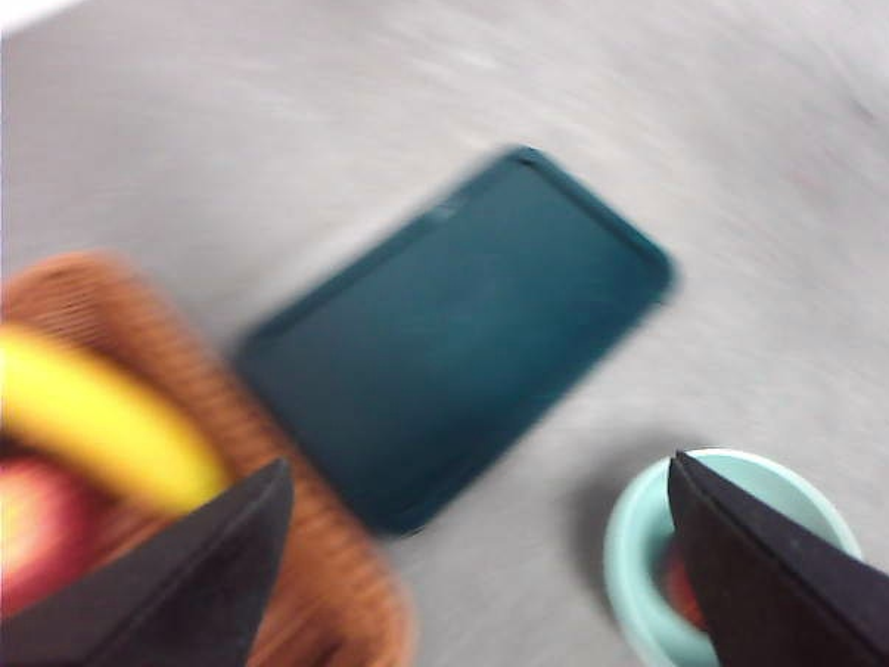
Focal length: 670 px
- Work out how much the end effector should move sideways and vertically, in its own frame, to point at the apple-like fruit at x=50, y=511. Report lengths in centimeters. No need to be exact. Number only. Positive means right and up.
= -20, -12
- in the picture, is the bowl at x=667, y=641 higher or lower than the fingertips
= lower
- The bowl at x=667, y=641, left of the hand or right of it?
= right
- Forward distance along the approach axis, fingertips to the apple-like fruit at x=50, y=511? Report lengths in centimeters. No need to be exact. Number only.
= 15
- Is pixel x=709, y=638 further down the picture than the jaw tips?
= yes
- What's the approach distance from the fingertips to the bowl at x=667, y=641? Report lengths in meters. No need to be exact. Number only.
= 0.16
